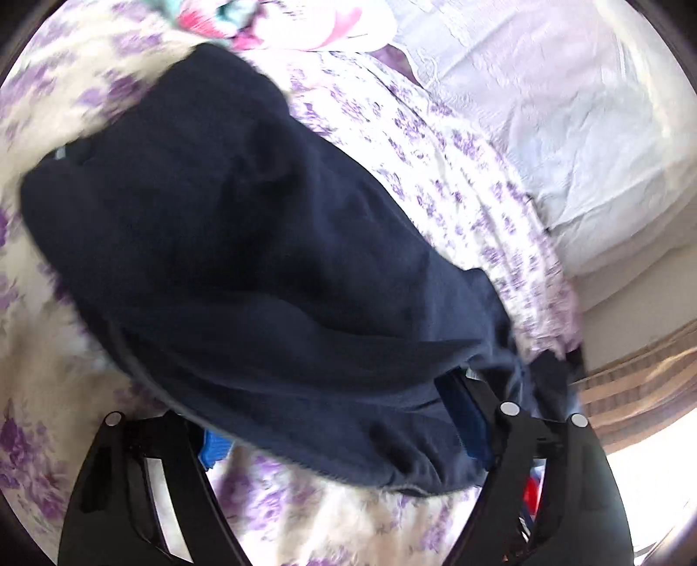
camera to the spot at <538, 359> distance pls
(in cm) 41.6
In this picture, how far from the camera is the spot at <282, 85> (cm)? 17.7
If I'm looking through this camera, how far away is the spot at <344, 465> (cm)? 10.5
Tell me: the spot at <352, 218> or the spot at <257, 381>, which is nearer the camera? spot at <257, 381>
